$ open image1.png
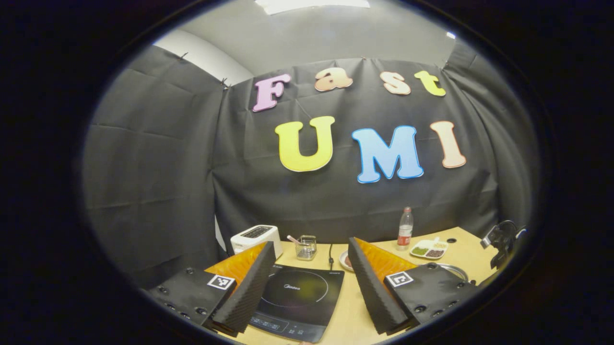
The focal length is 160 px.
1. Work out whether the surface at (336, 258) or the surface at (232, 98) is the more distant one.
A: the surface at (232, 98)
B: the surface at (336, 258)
A
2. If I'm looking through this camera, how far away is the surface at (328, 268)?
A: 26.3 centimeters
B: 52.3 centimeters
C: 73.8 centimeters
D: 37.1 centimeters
B
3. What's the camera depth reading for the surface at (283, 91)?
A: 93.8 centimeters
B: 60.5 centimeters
A
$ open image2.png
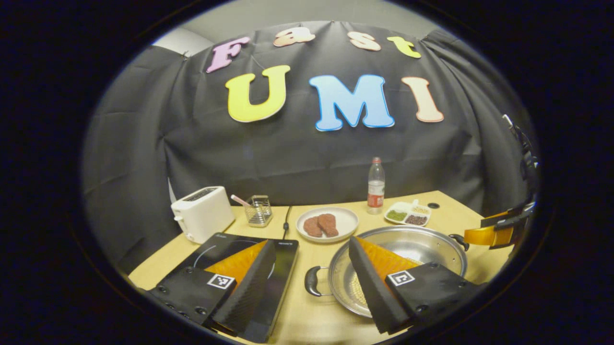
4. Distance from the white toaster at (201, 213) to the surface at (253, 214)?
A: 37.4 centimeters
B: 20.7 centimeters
B
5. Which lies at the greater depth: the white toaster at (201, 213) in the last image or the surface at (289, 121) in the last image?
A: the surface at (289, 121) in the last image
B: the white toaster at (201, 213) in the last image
A
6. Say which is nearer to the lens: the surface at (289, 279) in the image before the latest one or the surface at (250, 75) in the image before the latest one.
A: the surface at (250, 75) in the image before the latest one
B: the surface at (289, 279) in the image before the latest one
B
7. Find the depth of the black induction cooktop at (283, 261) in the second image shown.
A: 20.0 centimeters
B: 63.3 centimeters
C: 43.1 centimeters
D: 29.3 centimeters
D
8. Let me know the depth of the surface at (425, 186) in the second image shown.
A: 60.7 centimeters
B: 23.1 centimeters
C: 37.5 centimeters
A
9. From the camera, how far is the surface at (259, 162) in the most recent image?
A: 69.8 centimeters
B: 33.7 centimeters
A
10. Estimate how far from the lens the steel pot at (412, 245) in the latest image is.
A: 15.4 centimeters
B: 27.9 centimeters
B
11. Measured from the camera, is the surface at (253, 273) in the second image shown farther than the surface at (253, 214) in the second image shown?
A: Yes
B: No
B
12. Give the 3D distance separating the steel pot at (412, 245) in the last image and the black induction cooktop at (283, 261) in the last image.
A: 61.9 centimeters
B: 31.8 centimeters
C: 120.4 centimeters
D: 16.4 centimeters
B
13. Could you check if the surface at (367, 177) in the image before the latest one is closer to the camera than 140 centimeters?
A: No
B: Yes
B
